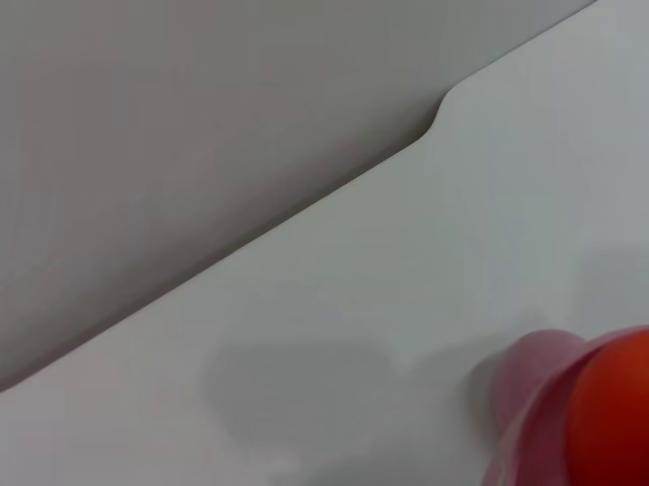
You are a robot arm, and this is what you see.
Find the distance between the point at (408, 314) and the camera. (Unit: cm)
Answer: About 35.5 centimeters.
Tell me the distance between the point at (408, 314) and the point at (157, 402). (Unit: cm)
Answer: 14.7 centimeters or so.
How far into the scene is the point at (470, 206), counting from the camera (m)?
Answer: It's about 0.397 meters away.
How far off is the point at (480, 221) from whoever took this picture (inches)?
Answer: I'd say 15.3 inches.
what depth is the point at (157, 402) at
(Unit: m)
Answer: Around 0.336 meters.
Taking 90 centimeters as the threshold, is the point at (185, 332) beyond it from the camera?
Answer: nope
